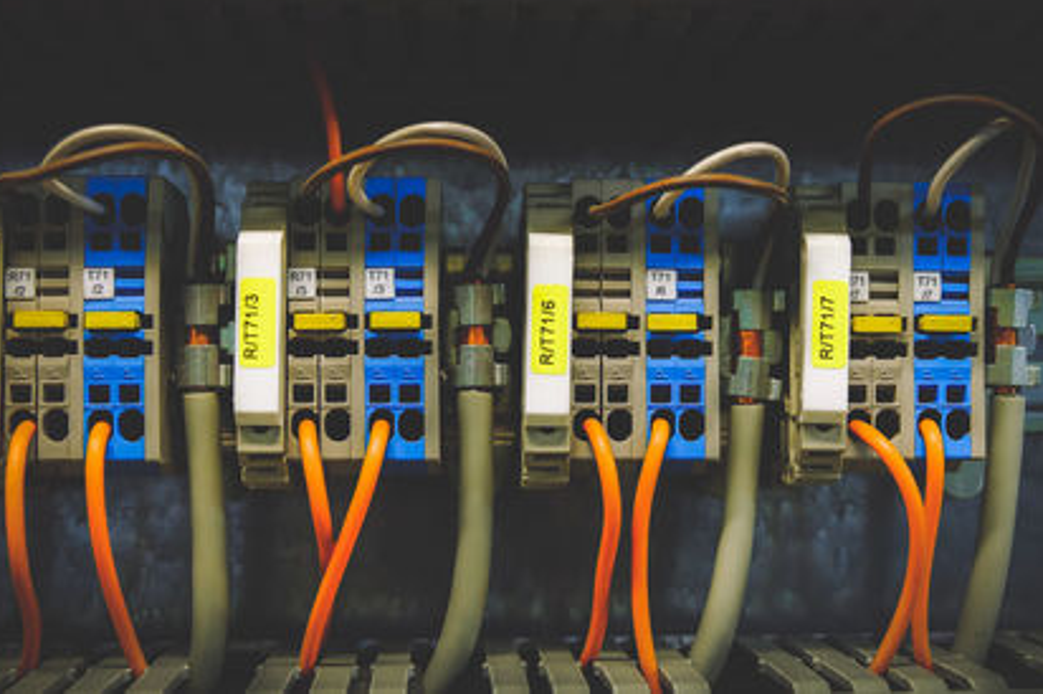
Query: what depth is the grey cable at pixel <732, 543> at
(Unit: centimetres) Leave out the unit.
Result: 19
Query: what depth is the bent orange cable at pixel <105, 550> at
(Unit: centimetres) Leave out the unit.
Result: 18
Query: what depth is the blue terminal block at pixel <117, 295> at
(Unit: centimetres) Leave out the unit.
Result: 19
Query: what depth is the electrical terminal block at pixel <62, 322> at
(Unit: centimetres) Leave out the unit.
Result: 19
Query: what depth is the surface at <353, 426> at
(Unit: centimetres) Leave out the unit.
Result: 19
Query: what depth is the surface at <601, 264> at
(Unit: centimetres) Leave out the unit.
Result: 20
